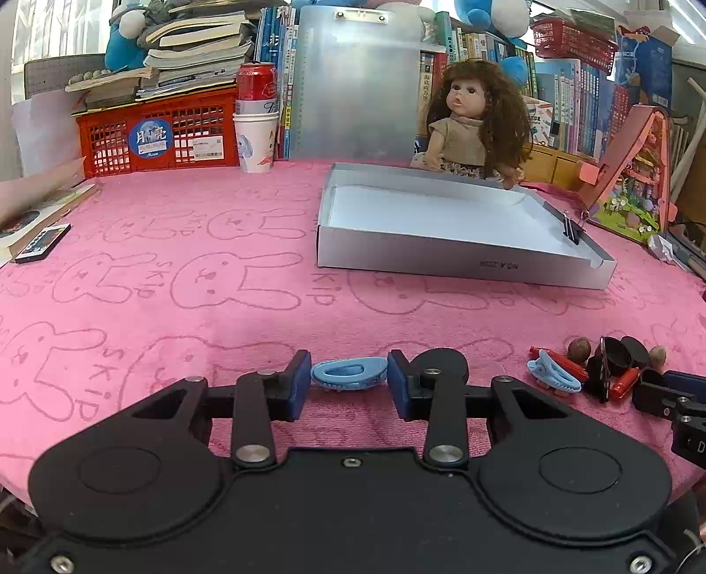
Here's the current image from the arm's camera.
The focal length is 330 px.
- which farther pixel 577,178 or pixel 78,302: pixel 577,178
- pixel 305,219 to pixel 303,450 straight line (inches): 11.9
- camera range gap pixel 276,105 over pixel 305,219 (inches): 5.0
